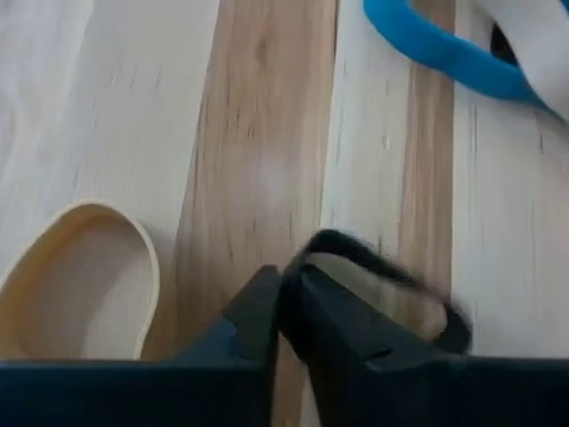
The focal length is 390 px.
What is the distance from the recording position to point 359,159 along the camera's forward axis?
0.13 metres

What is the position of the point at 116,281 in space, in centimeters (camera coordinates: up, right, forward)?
(-2.0, -5.0, 11.0)

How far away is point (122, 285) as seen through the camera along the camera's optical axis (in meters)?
0.11

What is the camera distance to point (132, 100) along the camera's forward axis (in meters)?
0.13

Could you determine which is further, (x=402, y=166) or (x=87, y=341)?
(x=402, y=166)

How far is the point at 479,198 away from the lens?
13.5 cm

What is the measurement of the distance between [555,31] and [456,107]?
0.109 feet

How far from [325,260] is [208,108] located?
0.209 feet

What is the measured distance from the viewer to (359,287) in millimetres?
122

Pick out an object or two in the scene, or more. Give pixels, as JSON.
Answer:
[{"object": "thin black rubber band", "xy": [395, 288]}]

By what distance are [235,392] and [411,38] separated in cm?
13.3

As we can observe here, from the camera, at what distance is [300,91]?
13.5 centimetres

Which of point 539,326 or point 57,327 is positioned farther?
point 539,326

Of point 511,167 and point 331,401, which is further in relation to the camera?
point 511,167

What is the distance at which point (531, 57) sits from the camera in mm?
126

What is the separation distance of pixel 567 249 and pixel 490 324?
39 mm

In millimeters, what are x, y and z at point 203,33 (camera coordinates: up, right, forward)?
(64, -29, 135)

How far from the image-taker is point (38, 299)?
104 millimetres
